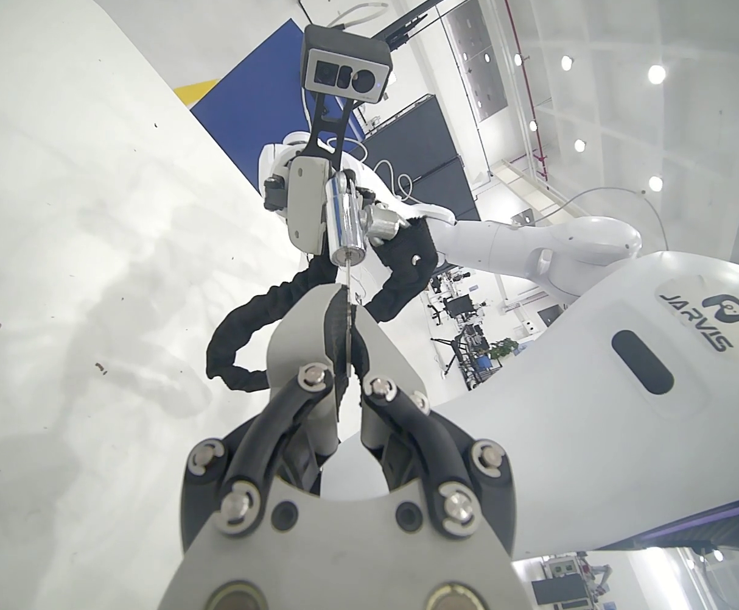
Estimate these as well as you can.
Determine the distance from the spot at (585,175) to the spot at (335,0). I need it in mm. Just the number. 5474
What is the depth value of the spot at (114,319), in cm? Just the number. 25.9
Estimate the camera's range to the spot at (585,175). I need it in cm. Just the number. 549.5
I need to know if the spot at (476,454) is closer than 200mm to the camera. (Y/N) Y.
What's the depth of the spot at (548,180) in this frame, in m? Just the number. 6.414
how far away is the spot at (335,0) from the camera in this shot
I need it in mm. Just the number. 4777
